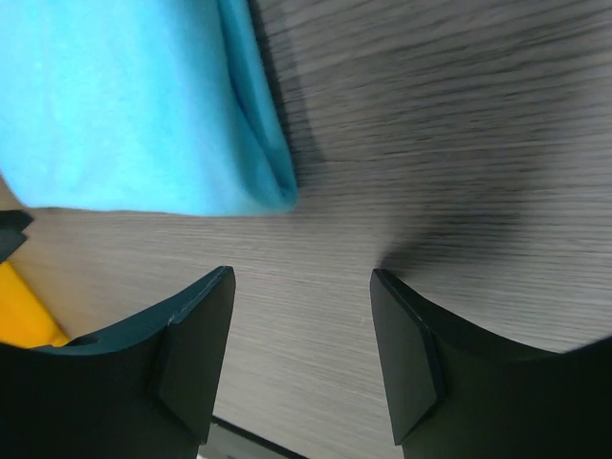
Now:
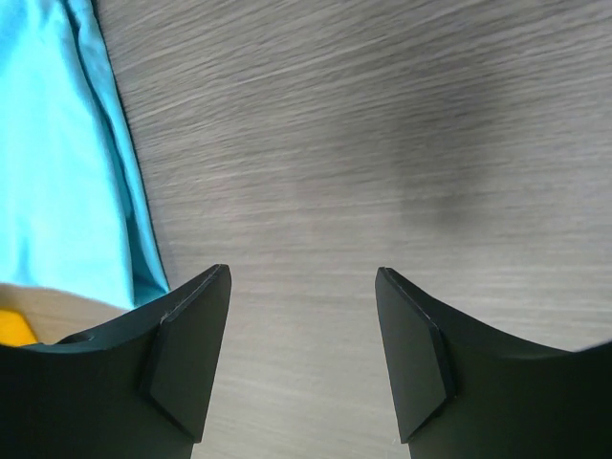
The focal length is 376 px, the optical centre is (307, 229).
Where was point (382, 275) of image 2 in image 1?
on the gripper
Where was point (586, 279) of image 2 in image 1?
out of view
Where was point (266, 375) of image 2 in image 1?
[201, 244]
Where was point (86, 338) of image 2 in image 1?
on the gripper
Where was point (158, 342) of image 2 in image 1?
on the gripper
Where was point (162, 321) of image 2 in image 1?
on the gripper
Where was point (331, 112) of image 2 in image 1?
out of view
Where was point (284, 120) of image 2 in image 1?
out of view
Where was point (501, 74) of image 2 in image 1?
out of view
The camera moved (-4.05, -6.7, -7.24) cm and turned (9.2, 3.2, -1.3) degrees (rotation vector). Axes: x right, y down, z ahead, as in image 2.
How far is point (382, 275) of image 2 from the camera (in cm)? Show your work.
Match in image 1: it moves with the camera, so can't triangulate
Depth ≈ 13.7 cm
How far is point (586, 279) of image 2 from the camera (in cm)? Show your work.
Match in image 1: out of view, so can't triangulate
Depth ≈ 14.7 cm
